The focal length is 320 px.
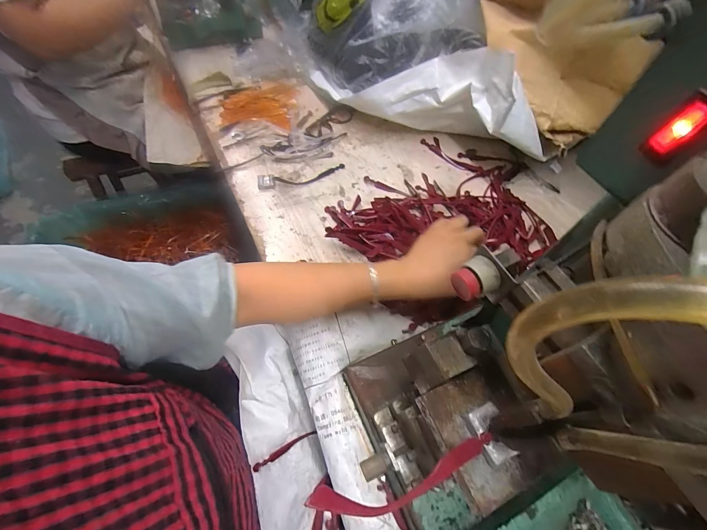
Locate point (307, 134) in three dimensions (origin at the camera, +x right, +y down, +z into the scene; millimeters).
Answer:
(-93, -264, 641)

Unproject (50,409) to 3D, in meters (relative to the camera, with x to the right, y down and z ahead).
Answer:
(-0.175, 0.084, 0.183)

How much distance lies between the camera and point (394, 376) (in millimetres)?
387

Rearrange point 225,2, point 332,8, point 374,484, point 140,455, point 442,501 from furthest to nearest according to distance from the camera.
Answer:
point 225,2, point 332,8, point 374,484, point 442,501, point 140,455

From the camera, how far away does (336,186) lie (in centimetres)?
59.4

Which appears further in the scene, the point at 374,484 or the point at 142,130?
the point at 142,130

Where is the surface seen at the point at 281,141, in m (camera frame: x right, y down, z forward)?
(-0.144, -0.246, 0.631)

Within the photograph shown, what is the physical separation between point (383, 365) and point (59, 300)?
1.029 ft

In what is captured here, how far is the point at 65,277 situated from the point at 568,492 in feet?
1.57

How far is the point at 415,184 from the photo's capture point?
0.62 metres

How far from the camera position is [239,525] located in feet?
0.90

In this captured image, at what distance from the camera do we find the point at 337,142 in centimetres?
64.2

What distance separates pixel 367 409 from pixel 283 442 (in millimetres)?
141

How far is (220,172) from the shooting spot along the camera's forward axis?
100.7 centimetres

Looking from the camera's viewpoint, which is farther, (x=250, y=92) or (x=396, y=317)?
(x=250, y=92)

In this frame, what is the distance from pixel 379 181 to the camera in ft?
1.98

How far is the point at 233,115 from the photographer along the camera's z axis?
65.8cm

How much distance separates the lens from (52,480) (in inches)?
6.64

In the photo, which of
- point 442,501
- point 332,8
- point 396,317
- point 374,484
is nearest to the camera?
point 442,501

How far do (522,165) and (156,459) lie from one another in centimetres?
73.0

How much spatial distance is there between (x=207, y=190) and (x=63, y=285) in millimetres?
922

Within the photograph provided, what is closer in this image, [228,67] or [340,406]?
[340,406]

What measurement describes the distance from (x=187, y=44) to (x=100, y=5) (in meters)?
0.18
